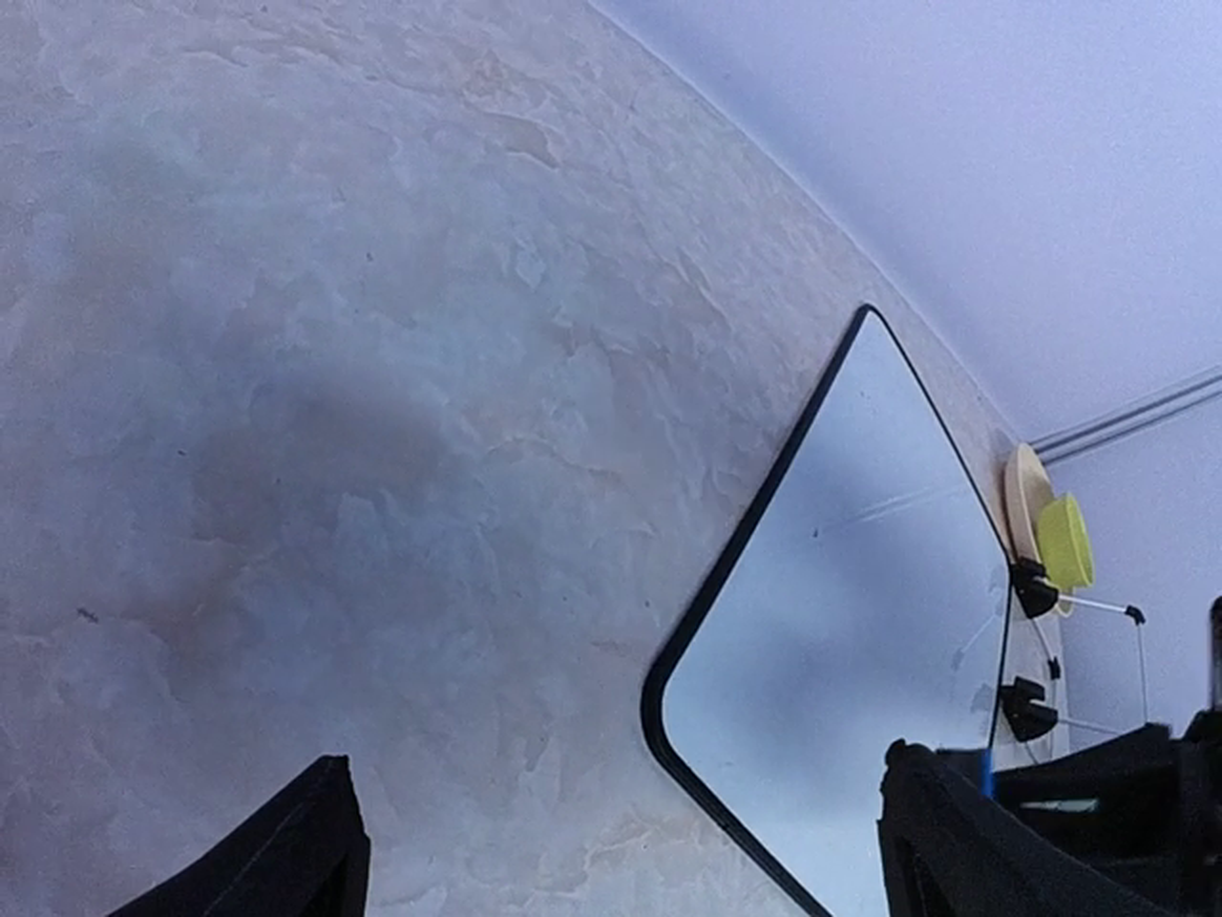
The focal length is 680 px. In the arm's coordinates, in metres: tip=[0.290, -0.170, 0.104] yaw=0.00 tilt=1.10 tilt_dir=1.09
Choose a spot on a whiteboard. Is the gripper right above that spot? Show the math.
Whiteboard: at (879, 575)
Going straight down, the gripper lands at: (376, 774)
Gap right in the picture ≈ 0.287 m
Gap up in the picture ≈ 0.104 m
Picture right, in the arm's axes = (cos(yaw), sin(yaw)) = (cos(0.00), sin(0.00)) = (1.000, 0.000)
Picture up, in the arm's axes = (-sin(yaw), cos(yaw)) = (0.000, 1.000)
Move = gap right × picture right + gap up × picture up = 0.287 × (1.000, 0.000) + 0.104 × (0.000, 1.000) = (0.287, 0.104) m
Goal = tip + move = (0.290, -0.170) + (0.287, 0.104) = (0.577, -0.066) m
Length of the move = √(0.287² + 0.104²) = 0.305 m
Lined up (within 0.02 m)? 0.305 ≥ 0.02, so no
